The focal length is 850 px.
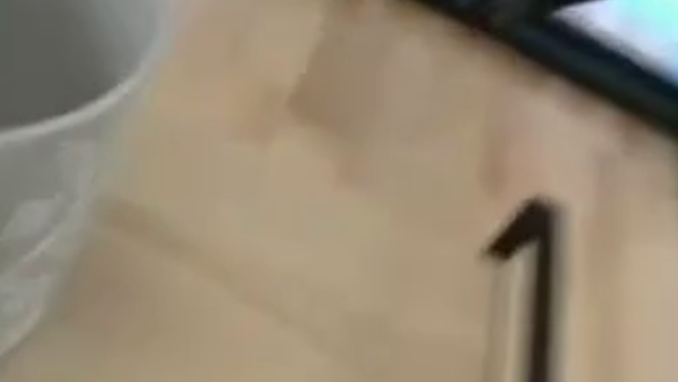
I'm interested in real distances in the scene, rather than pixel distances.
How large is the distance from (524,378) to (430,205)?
0.330m

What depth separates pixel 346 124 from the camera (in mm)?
592

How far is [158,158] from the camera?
0.920 feet

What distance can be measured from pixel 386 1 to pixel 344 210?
17.77 inches

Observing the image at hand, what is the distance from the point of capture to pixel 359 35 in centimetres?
67.2

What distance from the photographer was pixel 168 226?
26.3 centimetres

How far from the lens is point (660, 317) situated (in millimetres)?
602

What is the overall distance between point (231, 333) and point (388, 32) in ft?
1.577

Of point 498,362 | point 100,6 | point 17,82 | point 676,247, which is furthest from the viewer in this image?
point 676,247

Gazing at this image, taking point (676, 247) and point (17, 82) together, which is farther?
point (676, 247)

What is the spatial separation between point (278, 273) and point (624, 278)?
41.6 centimetres

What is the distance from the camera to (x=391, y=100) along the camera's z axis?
633 millimetres

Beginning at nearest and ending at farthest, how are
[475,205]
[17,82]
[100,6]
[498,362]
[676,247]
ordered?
[100,6] → [17,82] → [498,362] → [475,205] → [676,247]

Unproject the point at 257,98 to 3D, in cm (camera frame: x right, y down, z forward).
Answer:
(-5.3, -5.9, 56.9)

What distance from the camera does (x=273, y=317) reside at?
25.6cm

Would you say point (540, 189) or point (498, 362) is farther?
point (540, 189)

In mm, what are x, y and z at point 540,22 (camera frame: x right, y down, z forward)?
(177, -146, 762)

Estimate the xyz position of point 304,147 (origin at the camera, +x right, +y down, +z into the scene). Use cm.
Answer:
(-2.2, -2.6, 55.7)

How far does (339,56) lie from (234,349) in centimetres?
42.4

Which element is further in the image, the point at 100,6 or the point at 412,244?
the point at 412,244

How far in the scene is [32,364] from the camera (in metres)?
0.214

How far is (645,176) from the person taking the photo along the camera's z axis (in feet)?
2.378

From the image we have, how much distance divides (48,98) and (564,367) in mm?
389
